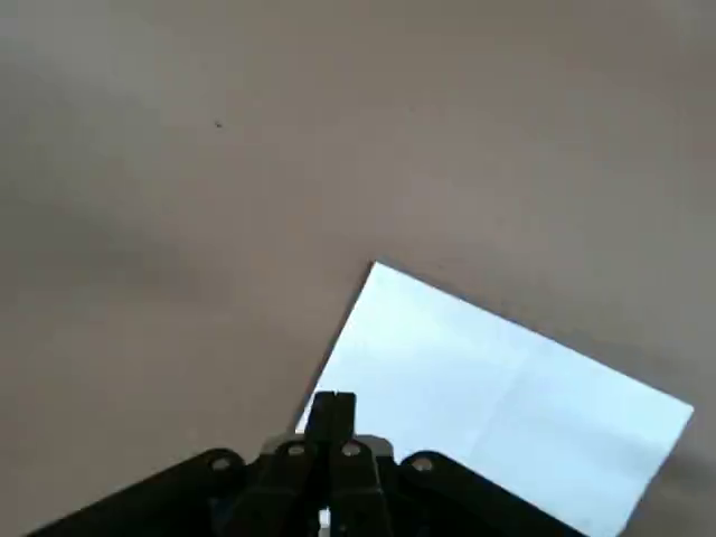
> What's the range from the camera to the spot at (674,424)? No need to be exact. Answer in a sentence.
The spot at (674,424) sits about 15 in away.
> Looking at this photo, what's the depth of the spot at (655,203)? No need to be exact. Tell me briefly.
13 in from the camera.
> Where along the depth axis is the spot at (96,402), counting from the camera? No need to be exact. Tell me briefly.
Approximately 12 in.
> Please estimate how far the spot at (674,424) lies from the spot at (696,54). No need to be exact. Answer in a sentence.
That's roughly 12 in.
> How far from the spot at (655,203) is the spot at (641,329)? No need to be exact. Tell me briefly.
About 4 in.
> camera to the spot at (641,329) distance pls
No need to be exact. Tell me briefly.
14 in.
